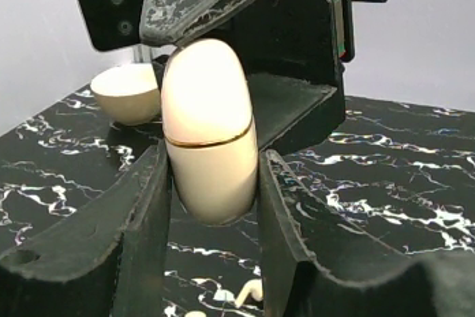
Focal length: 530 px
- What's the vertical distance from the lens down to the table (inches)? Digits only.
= 14.1
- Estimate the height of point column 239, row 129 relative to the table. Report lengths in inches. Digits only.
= 11.7
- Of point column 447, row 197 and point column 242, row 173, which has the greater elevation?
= point column 242, row 173
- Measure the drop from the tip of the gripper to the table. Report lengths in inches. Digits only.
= 10.9
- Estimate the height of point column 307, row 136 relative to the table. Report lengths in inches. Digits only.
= 10.0
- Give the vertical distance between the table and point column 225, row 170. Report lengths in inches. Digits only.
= 11.3
